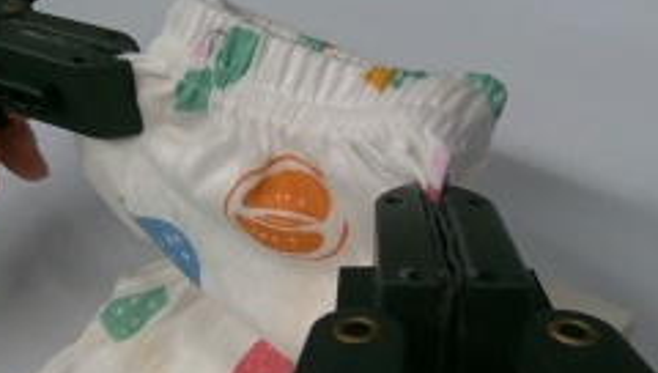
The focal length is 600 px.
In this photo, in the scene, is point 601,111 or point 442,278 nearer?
point 442,278

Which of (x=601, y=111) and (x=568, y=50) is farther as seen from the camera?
(x=568, y=50)

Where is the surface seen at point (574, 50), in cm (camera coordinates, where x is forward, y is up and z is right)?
(21.8, 5.1, 9.2)

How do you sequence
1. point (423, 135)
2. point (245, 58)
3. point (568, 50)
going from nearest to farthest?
point (423, 135)
point (245, 58)
point (568, 50)

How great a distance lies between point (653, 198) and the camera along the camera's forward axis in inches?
6.52

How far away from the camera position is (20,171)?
0.736ft

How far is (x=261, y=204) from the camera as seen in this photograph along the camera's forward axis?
139 millimetres

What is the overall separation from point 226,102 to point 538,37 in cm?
14.5

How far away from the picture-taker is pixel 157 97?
0.505 ft

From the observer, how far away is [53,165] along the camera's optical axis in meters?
0.329

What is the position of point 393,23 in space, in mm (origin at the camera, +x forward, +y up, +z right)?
(282, 77, 31)

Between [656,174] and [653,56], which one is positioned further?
[653,56]

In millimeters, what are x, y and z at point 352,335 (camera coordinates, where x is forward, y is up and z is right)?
(69, -17, 3)

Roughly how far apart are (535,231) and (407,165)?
8.3 centimetres

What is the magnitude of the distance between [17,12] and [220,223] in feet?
0.291

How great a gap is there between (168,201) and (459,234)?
3.94 inches

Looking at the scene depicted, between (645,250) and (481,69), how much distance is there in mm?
104

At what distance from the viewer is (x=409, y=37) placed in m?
0.268

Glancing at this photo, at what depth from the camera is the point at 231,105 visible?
0.141 metres

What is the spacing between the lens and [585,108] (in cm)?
19.8

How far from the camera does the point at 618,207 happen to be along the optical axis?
16.9 centimetres

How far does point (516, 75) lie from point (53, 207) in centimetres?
22.6

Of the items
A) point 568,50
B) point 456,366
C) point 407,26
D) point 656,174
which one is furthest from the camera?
point 407,26
